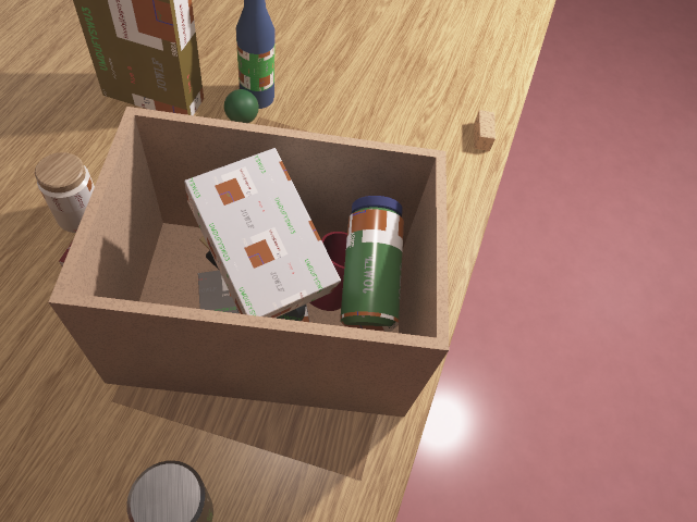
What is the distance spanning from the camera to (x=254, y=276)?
1.981 feet

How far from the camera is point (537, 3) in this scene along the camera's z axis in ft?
4.15

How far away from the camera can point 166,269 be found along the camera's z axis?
81.5 cm

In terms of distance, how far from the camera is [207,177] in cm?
62.1

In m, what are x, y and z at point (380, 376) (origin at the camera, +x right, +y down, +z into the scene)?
(0.035, 0.127, 0.633)

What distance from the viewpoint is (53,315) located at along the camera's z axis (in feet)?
2.51

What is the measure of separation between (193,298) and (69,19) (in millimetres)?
642

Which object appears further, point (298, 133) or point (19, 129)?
point (19, 129)

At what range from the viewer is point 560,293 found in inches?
75.00

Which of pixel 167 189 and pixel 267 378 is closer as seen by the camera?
pixel 267 378

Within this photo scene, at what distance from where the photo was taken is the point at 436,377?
30.74 inches

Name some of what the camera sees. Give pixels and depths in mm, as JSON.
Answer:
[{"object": "jar", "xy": [373, 264], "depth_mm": 652}, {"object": "box", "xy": [261, 236], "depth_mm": 617}]

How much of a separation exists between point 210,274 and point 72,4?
670 mm

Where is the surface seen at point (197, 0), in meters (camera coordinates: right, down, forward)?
(-0.296, -0.512, 1.138)

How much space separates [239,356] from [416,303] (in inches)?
8.66

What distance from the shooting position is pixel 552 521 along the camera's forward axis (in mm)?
1524

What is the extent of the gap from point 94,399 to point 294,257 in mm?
324

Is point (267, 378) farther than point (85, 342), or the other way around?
point (267, 378)
